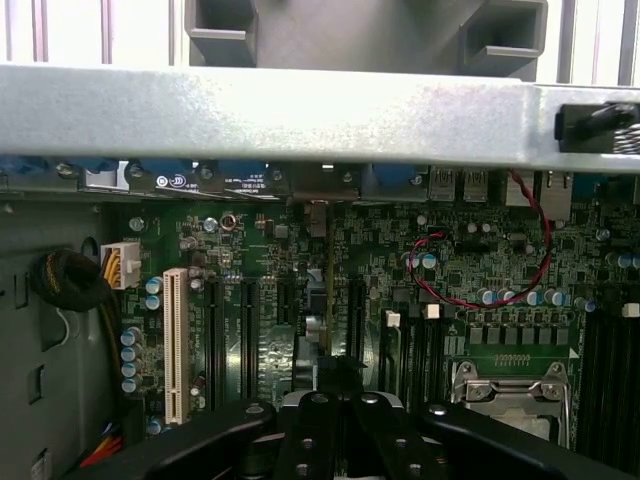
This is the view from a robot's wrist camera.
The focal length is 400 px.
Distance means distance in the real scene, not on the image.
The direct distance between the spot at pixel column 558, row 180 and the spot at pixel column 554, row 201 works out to 11 mm.
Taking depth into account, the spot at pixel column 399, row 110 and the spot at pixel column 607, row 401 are 259 mm apart.
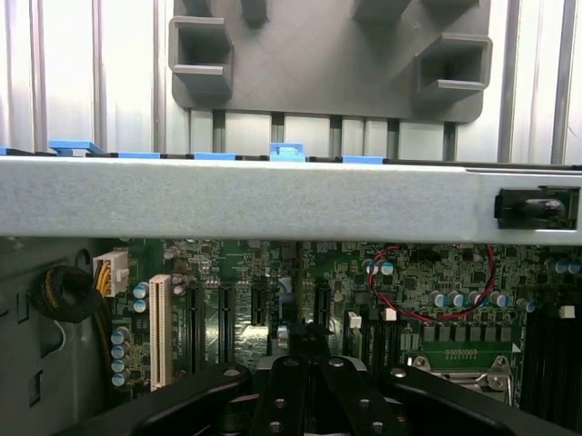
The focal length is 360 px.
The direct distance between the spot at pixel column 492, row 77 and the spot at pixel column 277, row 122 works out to 153 mm.
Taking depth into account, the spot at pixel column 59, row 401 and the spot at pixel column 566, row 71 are 382 mm apart.
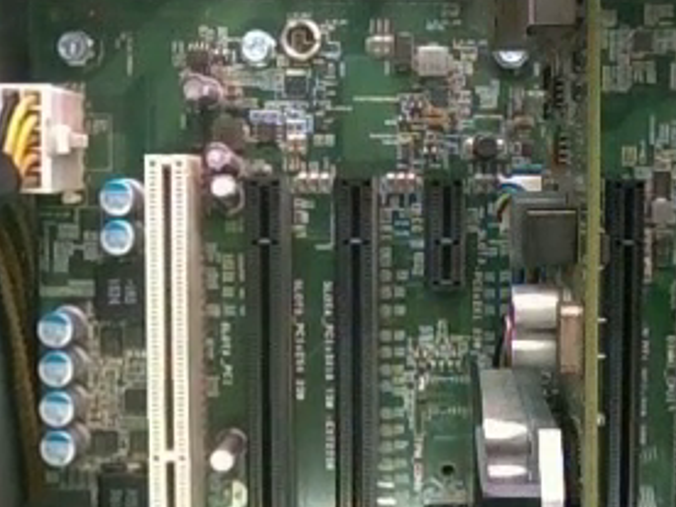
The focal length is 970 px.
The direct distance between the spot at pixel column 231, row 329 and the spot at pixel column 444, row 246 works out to 54 mm.
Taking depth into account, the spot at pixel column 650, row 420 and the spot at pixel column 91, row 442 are 131 mm apart.
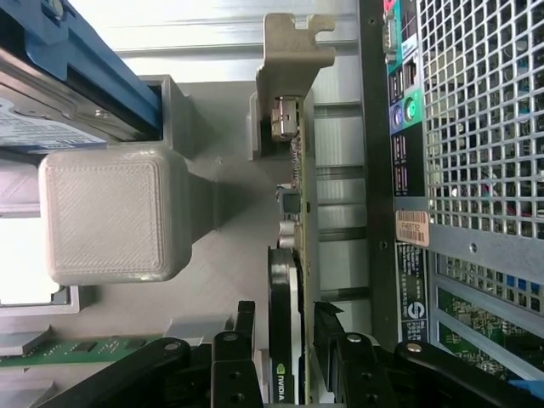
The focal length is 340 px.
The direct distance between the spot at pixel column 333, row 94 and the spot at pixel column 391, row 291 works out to 130 mm.
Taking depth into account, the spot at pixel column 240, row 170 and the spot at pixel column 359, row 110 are 86 mm apart.
